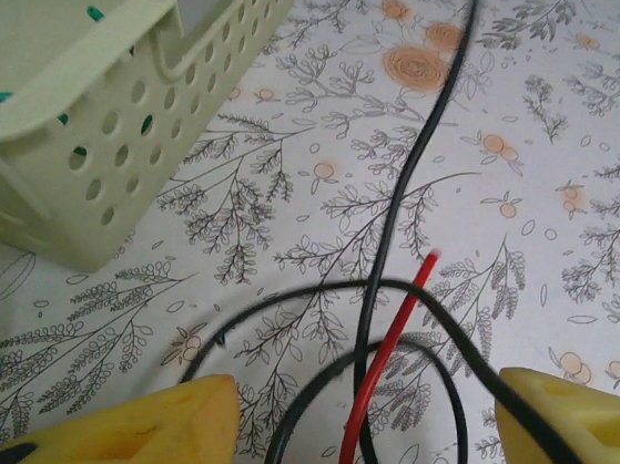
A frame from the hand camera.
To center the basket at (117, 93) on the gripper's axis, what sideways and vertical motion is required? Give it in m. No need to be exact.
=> Move 0.07 m left and 0.06 m up.
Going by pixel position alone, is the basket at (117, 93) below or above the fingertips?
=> In the photo, the basket at (117, 93) is above the fingertips.
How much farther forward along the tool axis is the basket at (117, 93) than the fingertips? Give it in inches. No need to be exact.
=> 2 in ahead.
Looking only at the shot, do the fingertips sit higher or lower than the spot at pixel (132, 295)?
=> The fingertips are lower in the shot.
